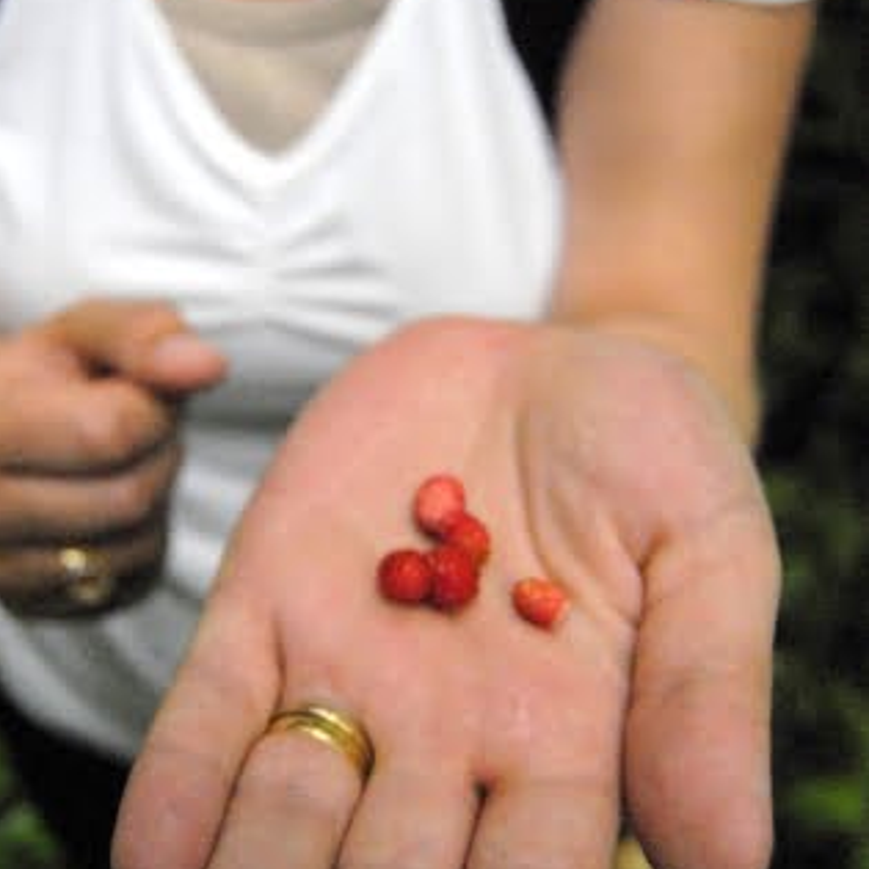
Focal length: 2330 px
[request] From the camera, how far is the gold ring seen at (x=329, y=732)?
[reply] 45.8 centimetres
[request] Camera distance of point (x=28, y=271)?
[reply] 55.7 centimetres
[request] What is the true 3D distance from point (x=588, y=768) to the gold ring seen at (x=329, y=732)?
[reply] 5.1 centimetres
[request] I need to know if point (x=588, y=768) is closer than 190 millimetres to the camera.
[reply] No
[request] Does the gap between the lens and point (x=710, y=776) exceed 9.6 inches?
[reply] Yes
